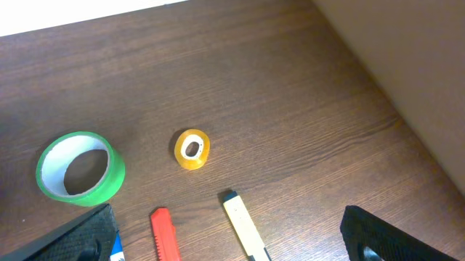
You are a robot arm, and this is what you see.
If a divider is placed between the smaller amber tape roll at (191, 162) and the green tape roll at (78, 142), on which side of it in the image does the green tape roll at (78, 142) end up, right or left? Answer: Left.
Is this statement true or false: the green tape roll at (78, 142) is not to the left of the smaller amber tape roll at (191, 162)? Answer: False.
